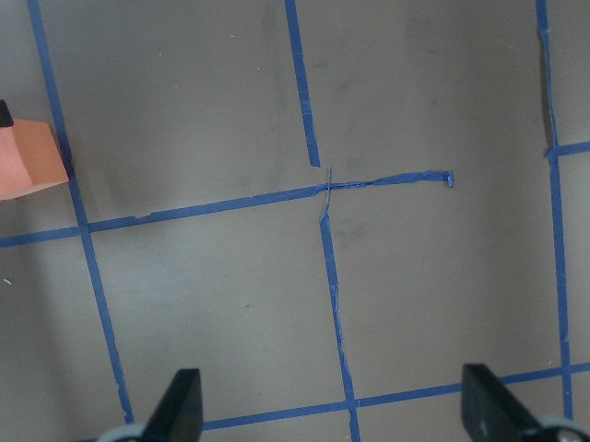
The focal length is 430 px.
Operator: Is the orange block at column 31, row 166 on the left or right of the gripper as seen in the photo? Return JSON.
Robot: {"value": "left"}
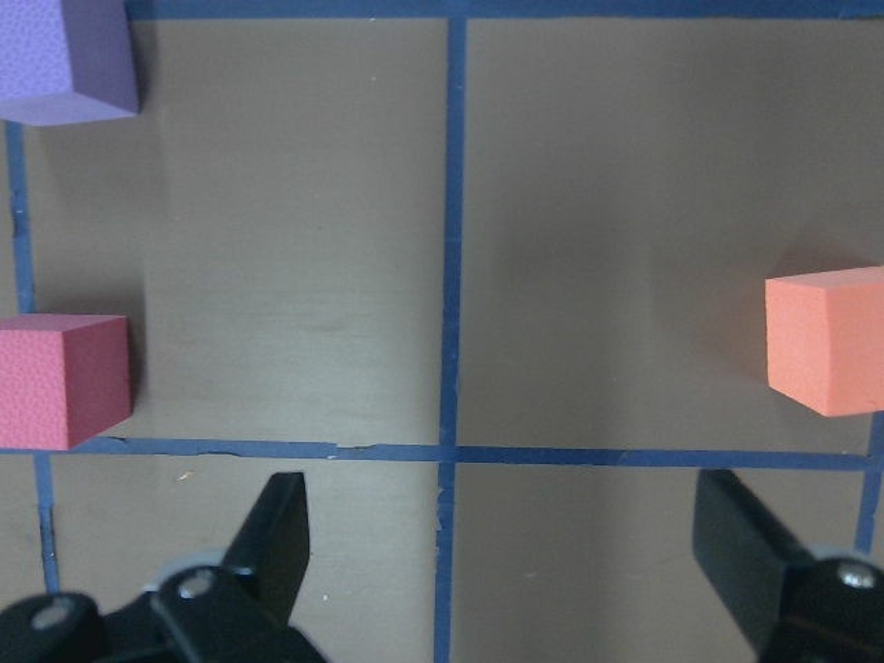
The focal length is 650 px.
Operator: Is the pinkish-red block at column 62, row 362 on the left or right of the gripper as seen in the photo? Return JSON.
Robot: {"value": "left"}
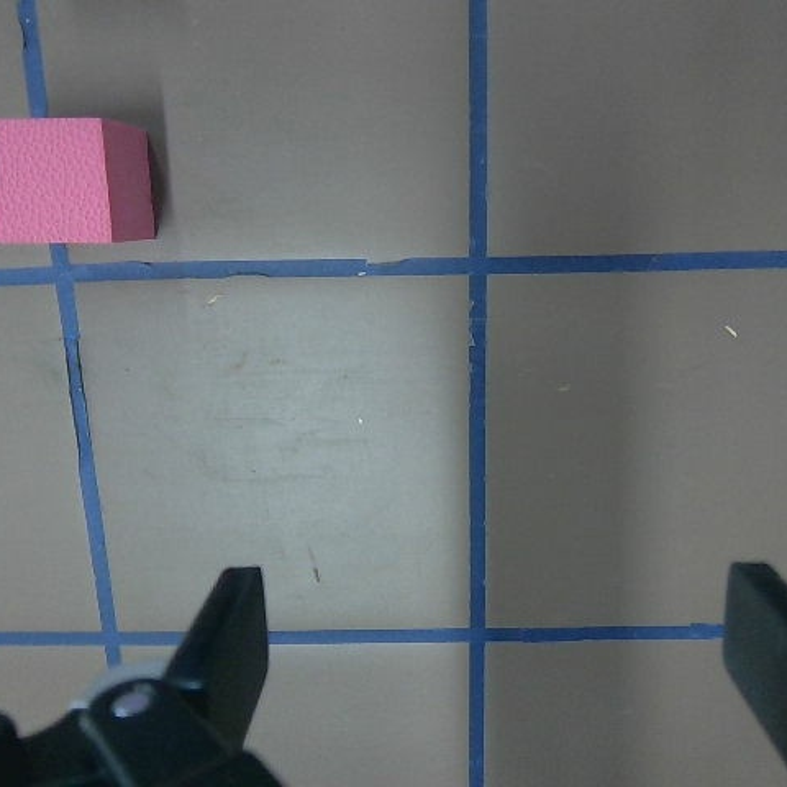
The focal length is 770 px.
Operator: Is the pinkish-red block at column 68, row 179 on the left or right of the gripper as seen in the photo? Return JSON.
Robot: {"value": "left"}
